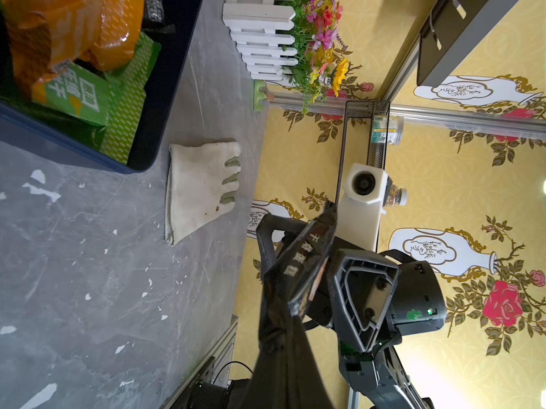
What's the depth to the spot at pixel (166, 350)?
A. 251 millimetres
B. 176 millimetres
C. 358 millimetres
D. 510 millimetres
C
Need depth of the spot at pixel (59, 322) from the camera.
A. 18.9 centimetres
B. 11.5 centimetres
A
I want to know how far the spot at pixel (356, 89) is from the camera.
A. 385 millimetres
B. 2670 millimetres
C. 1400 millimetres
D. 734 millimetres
D
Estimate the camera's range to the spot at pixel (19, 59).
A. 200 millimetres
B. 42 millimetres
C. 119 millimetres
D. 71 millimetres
C
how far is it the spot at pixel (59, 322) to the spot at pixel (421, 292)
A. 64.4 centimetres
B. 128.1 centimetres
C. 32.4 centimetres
C
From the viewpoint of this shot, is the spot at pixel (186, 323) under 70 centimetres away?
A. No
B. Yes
B
